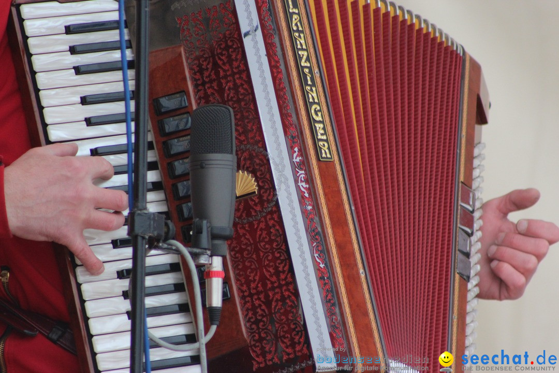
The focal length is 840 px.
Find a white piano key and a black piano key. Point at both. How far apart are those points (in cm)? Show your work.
White piano key: pixel (124, 323), depth ≈ 95.4 cm
Black piano key: pixel (114, 149), depth ≈ 98.0 cm
Gap across the image ≈ 19.8 cm
Depth gap = 98.0 − 95.4 = 2.6 cm
Straight-line distance = √(gap across the image² + depth gap²) = √(19.8² + 2.6²) = 20.0 cm
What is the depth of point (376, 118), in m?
1.129
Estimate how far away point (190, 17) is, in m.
1.011
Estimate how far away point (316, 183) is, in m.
1.018
